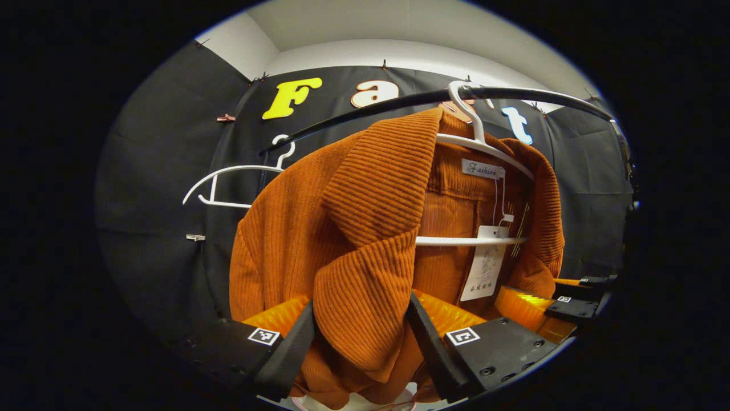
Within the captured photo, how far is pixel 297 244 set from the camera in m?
0.113

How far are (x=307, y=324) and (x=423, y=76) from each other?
1.104 meters

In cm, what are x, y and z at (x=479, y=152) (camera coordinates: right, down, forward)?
(10.1, -5.5, 13.2)

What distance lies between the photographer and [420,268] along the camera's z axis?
0.429 feet

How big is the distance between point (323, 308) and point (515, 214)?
7.44 inches

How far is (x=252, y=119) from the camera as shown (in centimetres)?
71.8

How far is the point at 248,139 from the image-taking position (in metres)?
0.706

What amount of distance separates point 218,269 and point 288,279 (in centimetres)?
95.3

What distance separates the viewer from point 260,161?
2.269 ft

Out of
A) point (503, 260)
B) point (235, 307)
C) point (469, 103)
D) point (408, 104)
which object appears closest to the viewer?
point (235, 307)

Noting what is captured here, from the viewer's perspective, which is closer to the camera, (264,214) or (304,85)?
(264,214)

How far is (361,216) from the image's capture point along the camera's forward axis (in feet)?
0.323

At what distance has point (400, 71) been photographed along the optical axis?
699 millimetres

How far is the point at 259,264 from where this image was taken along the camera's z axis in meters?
0.119

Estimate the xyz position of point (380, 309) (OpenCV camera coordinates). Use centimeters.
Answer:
(0.9, 6.7, 9.0)

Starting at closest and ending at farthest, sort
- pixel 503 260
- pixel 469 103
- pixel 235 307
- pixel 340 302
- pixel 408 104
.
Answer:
1. pixel 340 302
2. pixel 235 307
3. pixel 503 260
4. pixel 408 104
5. pixel 469 103

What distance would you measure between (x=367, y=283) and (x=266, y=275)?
0.079 meters

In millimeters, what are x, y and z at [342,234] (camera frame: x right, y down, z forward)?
(-14, 19, 113)

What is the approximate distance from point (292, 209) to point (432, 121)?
0.384 ft

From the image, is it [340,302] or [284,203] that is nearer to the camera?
[340,302]

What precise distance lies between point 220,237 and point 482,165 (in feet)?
3.311

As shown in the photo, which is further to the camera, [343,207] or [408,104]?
[408,104]

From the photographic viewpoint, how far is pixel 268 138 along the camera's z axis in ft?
2.284
